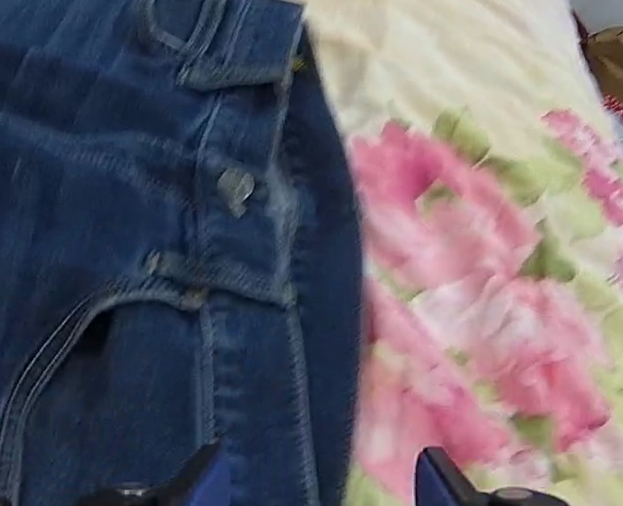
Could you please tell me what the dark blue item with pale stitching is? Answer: It is a denim garment that looks like a pair of jeans.
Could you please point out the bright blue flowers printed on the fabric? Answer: The flowers printed on the fabric, on the right side of the picture, are actually pink rather than blue.
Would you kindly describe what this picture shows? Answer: A dark blue denim garment with a metal button lies on a cream fabric printed with pink flowers and green leaves, with two dark gripper tips at the bottom edge.
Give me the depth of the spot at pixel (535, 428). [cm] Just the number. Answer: 29.1
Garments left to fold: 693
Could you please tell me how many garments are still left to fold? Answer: 693 garments
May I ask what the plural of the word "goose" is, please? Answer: Geese
